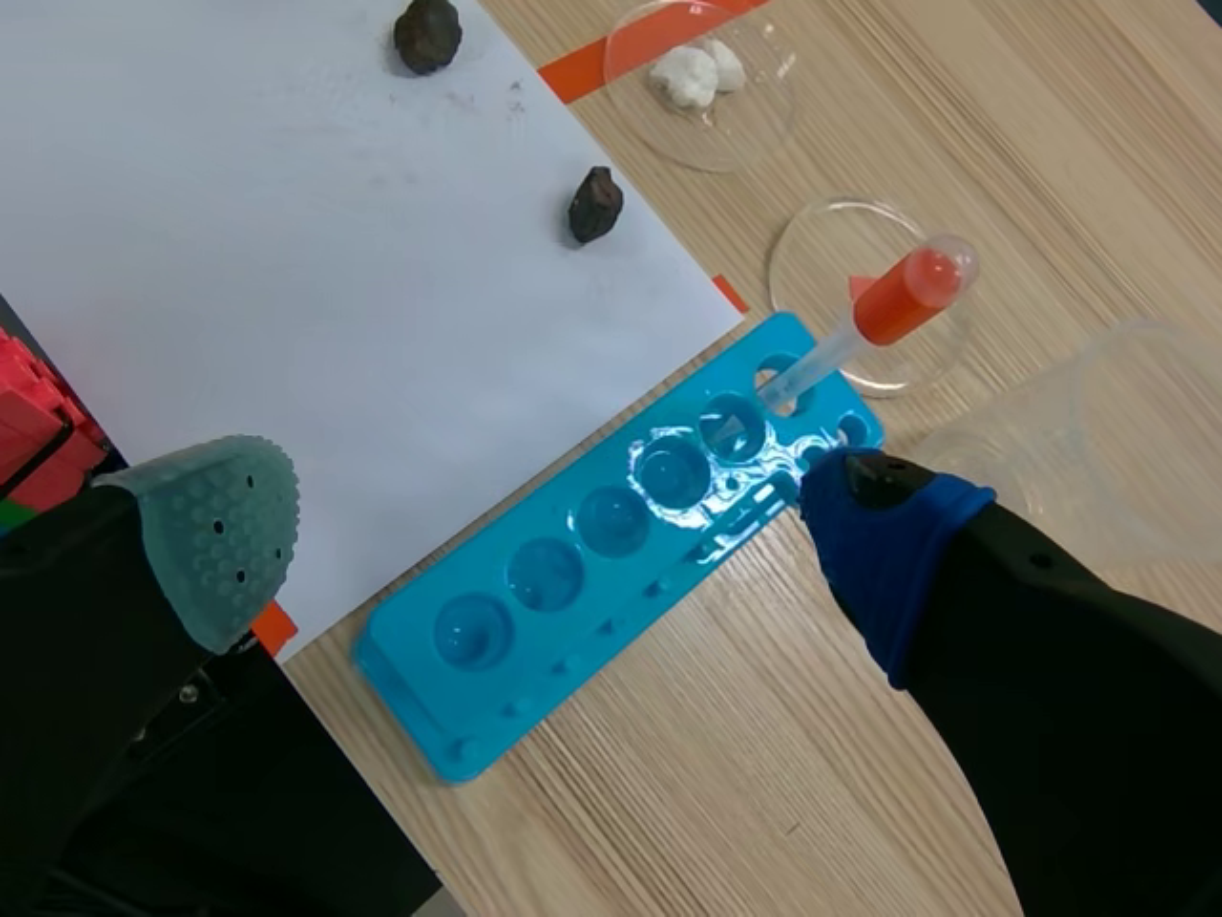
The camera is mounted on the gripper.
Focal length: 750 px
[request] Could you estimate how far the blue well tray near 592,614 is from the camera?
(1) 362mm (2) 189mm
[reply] 2
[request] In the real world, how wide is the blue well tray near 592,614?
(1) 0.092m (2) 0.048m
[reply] 2
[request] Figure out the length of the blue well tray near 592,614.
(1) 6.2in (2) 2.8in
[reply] 1
